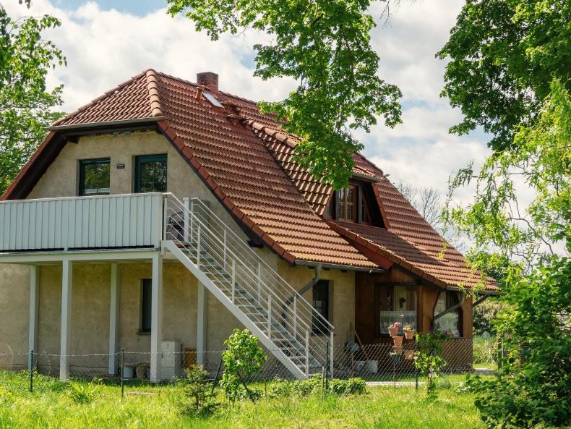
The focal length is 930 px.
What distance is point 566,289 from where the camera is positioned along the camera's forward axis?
654 centimetres

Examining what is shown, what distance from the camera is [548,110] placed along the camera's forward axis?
1231 cm

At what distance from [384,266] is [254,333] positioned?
5.76 metres

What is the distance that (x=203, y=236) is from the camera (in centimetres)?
2154

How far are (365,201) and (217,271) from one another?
812 cm

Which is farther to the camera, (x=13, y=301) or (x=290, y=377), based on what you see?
(x=13, y=301)

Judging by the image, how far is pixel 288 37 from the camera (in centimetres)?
2100

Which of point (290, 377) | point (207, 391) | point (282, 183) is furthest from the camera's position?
point (282, 183)

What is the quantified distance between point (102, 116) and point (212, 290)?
6325 millimetres

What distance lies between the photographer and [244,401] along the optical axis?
14.6 meters

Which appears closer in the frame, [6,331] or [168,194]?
[168,194]

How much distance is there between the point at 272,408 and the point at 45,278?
1325 cm

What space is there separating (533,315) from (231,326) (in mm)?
15661

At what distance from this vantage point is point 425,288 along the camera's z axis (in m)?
24.6

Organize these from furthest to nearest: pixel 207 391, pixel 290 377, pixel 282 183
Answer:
1. pixel 282 183
2. pixel 290 377
3. pixel 207 391

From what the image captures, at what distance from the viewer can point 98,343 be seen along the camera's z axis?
2422 cm

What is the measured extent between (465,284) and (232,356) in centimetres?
1131

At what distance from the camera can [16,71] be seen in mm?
13828

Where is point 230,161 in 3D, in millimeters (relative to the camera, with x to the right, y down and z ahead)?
(-1372, -1325, 23270)

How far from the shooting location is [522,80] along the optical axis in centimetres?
1949

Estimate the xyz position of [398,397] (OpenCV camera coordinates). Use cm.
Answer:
(190, 308, 1552)

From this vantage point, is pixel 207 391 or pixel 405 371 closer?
pixel 207 391

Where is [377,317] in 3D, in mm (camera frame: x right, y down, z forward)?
(2468, 2769, 24764)
